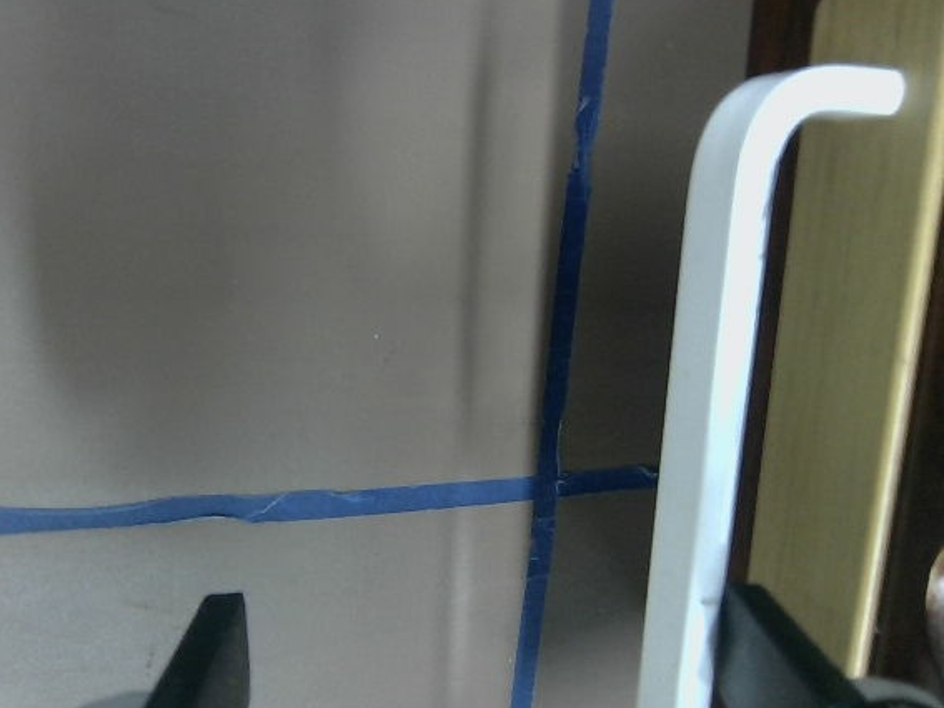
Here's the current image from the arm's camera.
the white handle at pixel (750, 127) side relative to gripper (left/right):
right
